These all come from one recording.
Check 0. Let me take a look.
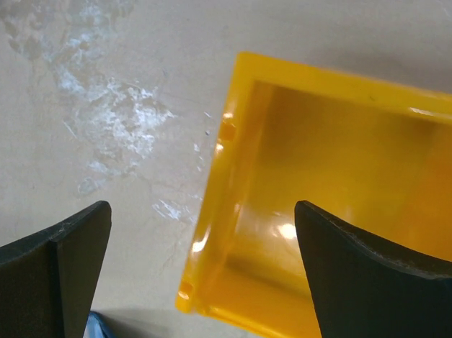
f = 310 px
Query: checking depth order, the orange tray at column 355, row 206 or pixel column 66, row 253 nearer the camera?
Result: pixel column 66, row 253
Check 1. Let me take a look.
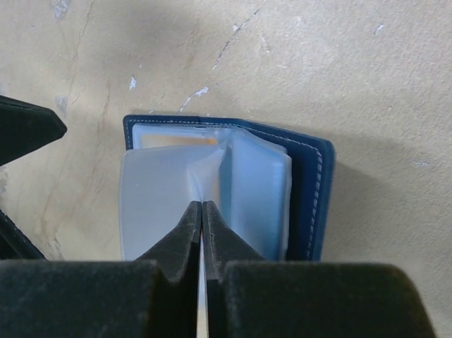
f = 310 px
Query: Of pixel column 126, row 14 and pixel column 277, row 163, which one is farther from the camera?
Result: pixel column 126, row 14
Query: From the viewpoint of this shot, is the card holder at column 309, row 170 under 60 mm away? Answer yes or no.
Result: no
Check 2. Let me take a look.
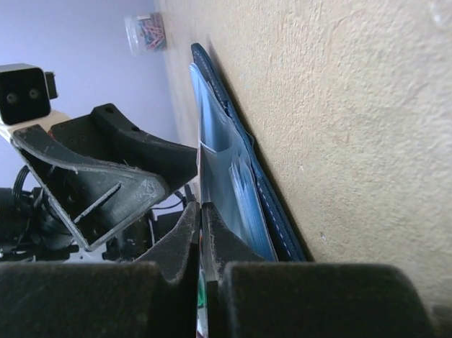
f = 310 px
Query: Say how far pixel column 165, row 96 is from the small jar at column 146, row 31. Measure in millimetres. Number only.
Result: 251
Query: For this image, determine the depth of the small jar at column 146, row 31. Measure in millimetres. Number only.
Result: 471
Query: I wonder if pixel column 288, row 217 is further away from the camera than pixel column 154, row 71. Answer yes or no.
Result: no
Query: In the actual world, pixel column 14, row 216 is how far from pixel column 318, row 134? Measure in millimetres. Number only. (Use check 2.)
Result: 289
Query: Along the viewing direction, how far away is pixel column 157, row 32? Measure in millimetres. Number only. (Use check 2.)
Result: 473
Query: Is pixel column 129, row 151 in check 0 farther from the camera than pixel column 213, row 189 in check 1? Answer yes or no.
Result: yes
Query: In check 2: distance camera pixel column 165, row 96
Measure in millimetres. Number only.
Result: 718
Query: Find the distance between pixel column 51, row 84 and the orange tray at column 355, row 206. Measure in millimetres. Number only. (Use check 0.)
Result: 253
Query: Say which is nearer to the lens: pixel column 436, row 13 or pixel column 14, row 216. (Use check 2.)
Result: pixel column 436, row 13
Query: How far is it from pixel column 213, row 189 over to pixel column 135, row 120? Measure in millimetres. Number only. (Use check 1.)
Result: 75
